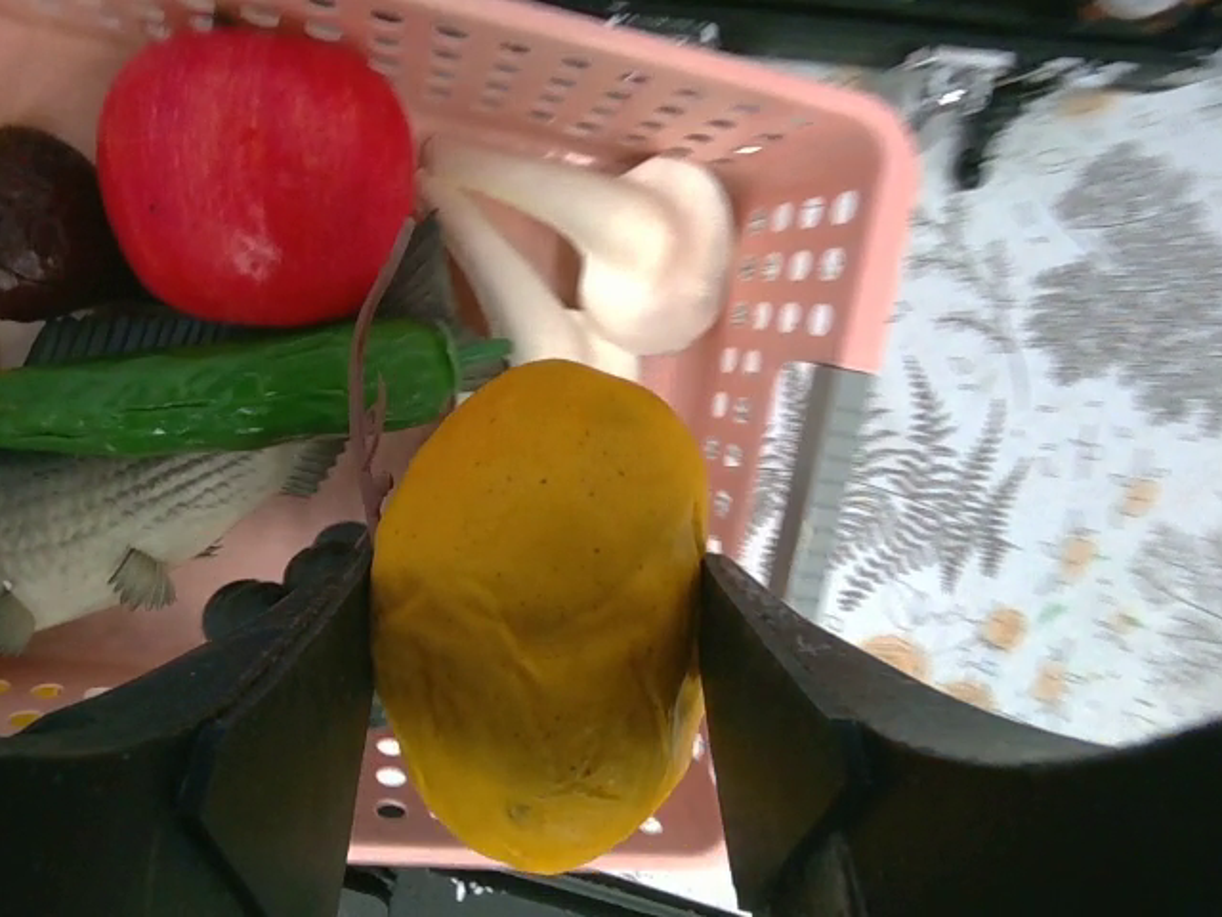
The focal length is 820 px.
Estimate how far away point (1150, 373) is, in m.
0.324
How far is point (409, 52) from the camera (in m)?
0.206
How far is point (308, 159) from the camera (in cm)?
19.3
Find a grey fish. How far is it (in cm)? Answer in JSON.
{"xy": [20, 539], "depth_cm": 22.0}
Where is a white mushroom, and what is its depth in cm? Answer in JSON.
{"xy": [644, 220], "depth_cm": 25.3}
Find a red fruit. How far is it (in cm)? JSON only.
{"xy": [256, 161], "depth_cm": 18.8}
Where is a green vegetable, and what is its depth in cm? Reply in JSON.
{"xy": [251, 392], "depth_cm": 20.5}
